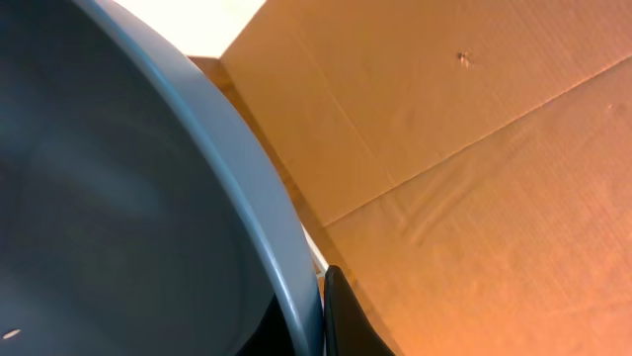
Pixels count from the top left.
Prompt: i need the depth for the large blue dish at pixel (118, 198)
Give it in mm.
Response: 124 mm.

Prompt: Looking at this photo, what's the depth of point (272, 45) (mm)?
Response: 592 mm.

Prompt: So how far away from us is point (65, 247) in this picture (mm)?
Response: 135 mm.

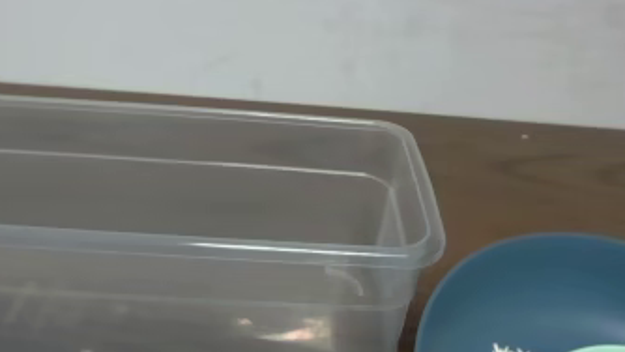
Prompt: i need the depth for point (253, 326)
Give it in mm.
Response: 267 mm.

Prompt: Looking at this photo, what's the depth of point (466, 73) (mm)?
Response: 599 mm.

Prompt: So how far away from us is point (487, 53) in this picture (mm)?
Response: 588 mm.

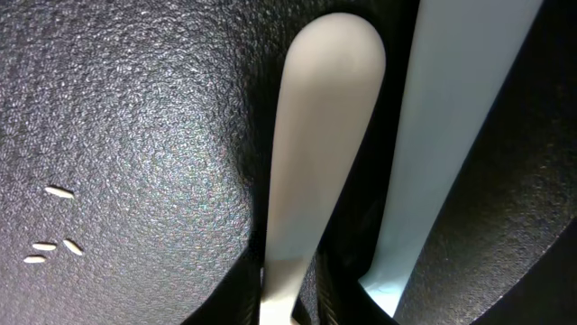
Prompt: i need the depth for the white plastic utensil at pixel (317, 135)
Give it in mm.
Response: 67 mm.

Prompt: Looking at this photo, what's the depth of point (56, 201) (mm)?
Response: 86 mm.

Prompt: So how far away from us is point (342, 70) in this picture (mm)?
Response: 60 mm.

